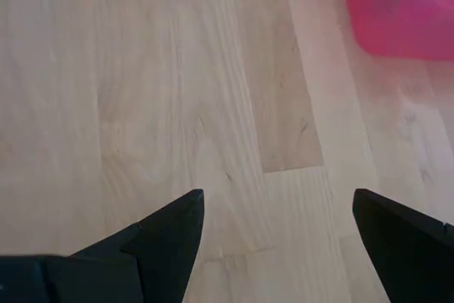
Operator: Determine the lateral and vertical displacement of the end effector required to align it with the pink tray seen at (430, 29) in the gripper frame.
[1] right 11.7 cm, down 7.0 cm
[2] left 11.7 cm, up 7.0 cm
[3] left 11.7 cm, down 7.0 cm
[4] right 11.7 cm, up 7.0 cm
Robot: [4] right 11.7 cm, up 7.0 cm
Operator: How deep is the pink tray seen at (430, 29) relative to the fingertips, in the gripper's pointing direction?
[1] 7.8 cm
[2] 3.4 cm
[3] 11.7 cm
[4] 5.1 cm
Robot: [3] 11.7 cm
